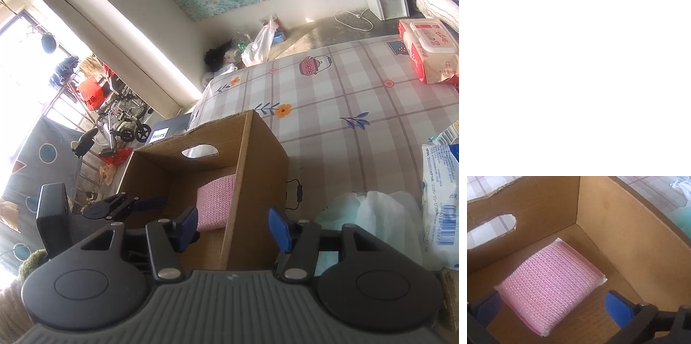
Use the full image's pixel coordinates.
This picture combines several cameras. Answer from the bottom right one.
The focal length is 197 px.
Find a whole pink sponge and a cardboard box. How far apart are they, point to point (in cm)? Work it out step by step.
Whole pink sponge: pixel (551, 286), depth ~ 22.8 cm
Cardboard box: pixel (630, 215), depth ~ 19.1 cm
Difference in the image plane ~ 11.4 cm
Depth difference = 22.8 - 19.1 = 3.7 cm
Distance = sqrt(difference in the image plane**2 + depth difference**2) = sqrt(11.4**2 + 3.7**2) = 12.0 cm
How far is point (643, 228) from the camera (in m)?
0.18
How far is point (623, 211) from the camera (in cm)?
19.9
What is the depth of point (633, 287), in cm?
23.8
